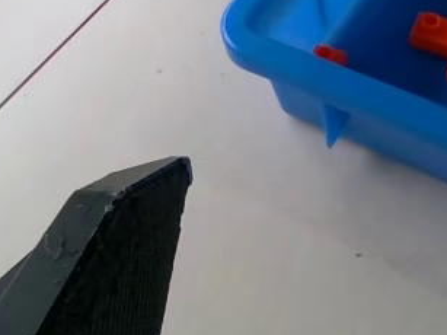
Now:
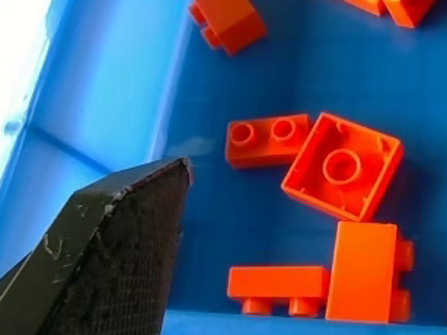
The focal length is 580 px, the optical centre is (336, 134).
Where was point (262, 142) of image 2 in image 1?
[444, 31]
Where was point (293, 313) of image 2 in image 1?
hidden
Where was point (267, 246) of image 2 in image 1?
hidden
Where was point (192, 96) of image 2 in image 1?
out of view
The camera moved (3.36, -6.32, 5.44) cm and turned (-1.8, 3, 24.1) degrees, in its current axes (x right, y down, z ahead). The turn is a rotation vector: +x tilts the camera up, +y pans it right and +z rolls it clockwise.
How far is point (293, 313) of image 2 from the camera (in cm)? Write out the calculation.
Match in image 1: hidden, so can't triangulate
Depth ≈ 16.1 cm
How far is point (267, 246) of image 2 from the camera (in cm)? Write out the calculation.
Match in image 1: hidden, so can't triangulate
Depth ≈ 18.3 cm
